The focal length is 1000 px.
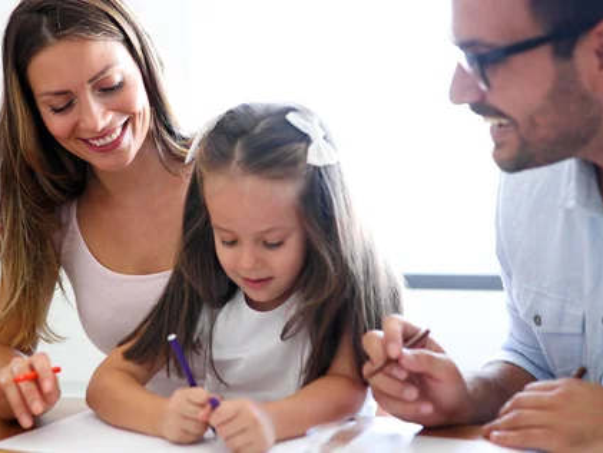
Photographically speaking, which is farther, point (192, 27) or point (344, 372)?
point (192, 27)

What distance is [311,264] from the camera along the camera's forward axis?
4.65 feet

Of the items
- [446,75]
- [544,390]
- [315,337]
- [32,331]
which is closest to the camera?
[544,390]

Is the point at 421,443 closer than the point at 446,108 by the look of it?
Yes

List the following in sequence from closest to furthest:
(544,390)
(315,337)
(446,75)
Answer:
(544,390), (315,337), (446,75)

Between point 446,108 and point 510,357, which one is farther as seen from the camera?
point 446,108

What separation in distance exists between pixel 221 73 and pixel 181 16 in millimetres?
221

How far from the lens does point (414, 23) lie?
2972 millimetres

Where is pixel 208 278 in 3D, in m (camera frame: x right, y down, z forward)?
(-0.14, 0.08, 1.50)

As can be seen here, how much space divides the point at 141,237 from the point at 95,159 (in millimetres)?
195

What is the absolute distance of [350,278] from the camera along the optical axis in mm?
1407

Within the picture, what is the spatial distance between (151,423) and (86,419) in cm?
14

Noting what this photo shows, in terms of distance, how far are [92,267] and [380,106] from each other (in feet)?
4.97

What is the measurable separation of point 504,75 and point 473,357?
178cm

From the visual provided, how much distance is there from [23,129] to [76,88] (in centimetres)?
16

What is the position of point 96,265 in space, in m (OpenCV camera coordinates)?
(-0.35, 0.07, 1.70)

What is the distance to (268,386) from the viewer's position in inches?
58.0

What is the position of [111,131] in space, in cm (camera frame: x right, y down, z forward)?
(-30, -15, 157)

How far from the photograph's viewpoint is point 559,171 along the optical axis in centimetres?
141

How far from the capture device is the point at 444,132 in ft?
9.71

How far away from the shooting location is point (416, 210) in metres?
3.03

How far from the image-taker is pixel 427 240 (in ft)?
9.95

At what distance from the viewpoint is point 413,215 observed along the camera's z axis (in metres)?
3.04
